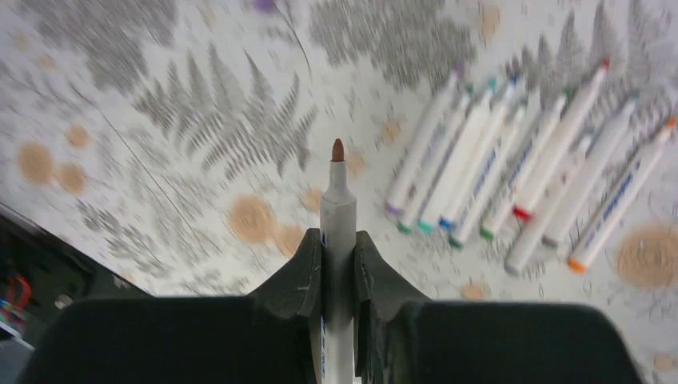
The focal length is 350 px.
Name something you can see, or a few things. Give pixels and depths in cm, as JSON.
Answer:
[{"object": "white pen", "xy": [337, 188], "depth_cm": 12.0}]

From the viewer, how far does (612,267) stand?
23.7cm

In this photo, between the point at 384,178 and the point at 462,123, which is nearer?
the point at 462,123

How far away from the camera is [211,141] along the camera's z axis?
0.908ft

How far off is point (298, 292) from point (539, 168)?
0.207m

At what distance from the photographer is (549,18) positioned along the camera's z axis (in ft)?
0.723

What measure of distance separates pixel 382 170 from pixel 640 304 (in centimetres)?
20.2

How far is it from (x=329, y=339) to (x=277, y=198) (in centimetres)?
16.6

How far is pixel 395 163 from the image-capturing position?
25.3 centimetres

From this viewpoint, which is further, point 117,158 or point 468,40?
point 117,158

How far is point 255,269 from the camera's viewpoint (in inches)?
11.31

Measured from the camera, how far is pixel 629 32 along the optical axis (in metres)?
0.214

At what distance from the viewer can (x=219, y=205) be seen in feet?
0.932

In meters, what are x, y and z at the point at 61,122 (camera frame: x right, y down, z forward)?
(-0.246, -0.064, 0.300)

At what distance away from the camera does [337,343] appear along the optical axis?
0.404 ft

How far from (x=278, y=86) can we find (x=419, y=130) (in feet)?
0.359

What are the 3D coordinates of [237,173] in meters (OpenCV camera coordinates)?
(-0.084, -0.018, 0.277)

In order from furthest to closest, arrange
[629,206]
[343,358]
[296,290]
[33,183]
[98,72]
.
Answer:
1. [33,183]
2. [98,72]
3. [629,206]
4. [343,358]
5. [296,290]
